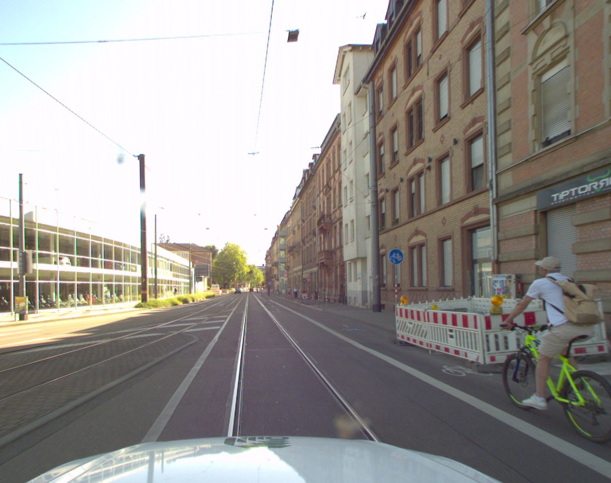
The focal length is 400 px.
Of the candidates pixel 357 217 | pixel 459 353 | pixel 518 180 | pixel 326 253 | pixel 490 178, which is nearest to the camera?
pixel 459 353

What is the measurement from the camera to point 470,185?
15.5 meters

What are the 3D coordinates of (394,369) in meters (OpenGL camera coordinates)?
(1.58, -2.30, -7.25)

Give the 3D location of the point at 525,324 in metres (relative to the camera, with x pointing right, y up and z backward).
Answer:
(2.52, -0.98, -4.94)

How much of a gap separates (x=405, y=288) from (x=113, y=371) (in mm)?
16674

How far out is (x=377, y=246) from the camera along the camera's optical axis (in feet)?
75.6

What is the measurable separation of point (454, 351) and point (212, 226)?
140 feet

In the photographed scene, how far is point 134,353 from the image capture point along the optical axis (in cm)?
841

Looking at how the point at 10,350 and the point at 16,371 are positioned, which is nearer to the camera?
the point at 16,371

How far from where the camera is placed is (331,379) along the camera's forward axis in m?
6.34

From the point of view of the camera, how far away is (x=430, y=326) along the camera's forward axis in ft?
31.8

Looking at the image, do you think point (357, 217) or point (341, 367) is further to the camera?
point (357, 217)

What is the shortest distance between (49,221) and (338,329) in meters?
22.3

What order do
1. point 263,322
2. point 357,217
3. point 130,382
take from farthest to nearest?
point 357,217
point 263,322
point 130,382

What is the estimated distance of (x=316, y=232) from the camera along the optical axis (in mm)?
47276

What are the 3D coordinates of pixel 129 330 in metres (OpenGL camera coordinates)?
(-6.40, -3.16, -13.39)

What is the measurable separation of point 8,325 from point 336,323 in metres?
15.6

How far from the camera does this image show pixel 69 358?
7613 mm

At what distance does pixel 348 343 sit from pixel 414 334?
1690mm

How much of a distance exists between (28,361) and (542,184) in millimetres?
13221

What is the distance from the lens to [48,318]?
776 inches

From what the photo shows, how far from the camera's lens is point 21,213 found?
19.6 m

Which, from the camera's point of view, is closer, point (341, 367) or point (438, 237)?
point (341, 367)
